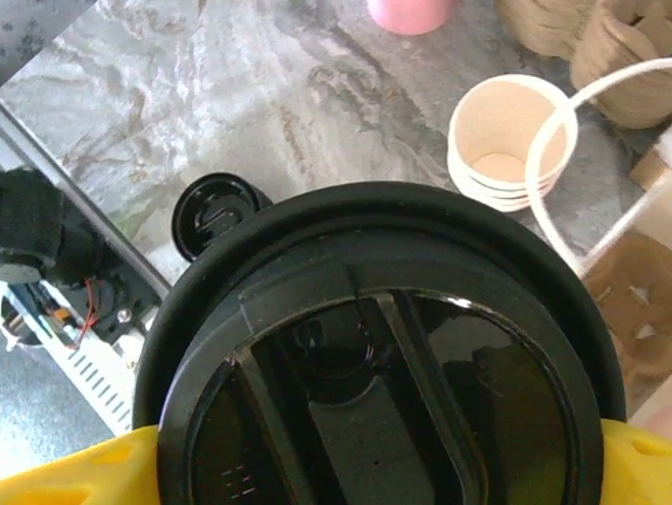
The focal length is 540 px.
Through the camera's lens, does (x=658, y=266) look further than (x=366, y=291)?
Yes

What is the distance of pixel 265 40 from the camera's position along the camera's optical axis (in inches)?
24.81

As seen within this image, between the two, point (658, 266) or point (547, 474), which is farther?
point (658, 266)

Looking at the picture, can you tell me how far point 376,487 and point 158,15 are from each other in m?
0.710

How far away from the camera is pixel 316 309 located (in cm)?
7.7

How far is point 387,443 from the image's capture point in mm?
82

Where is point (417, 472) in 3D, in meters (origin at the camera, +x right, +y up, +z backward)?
(0.013, -0.034, -0.082)

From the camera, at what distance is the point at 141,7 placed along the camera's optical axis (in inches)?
26.79

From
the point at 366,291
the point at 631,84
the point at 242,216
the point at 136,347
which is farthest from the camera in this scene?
the point at 136,347

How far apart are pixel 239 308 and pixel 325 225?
0.022 m

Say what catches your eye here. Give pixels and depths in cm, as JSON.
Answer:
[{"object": "takeout coffee", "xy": [380, 397], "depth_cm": 8.1}, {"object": "cardboard carrier", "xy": [653, 308], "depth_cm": 45.6}]

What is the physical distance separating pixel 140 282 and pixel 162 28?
0.320 meters

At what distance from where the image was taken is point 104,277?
0.573 meters

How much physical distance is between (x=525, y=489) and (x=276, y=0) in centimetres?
66.3

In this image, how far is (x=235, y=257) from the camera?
93mm

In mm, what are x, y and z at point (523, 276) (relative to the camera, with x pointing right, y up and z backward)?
(32, -4, -90)

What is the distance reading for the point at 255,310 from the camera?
7.7 cm

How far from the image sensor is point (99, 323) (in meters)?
0.559
